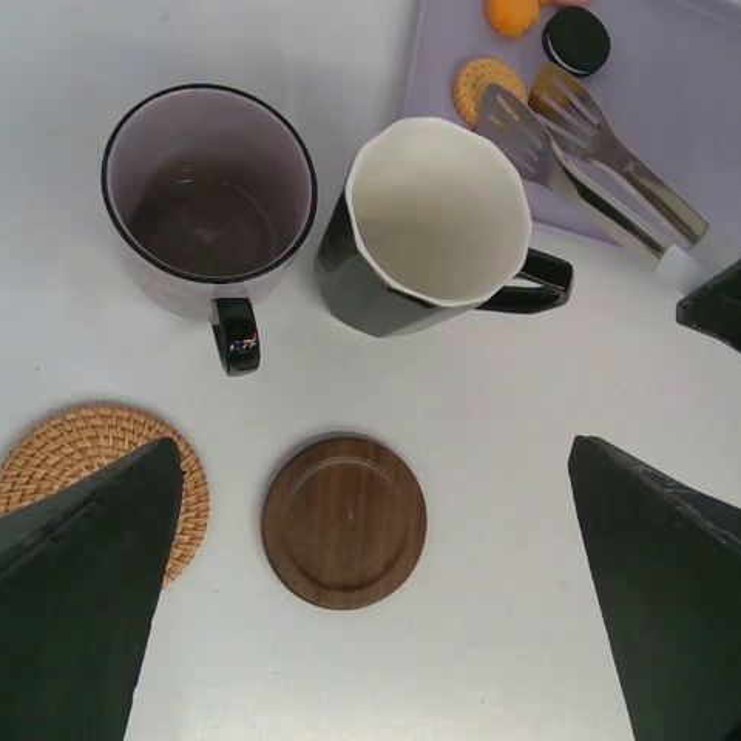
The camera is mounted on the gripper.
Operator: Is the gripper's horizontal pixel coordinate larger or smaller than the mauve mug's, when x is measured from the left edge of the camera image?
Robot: larger
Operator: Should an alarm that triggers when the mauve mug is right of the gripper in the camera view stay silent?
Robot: yes
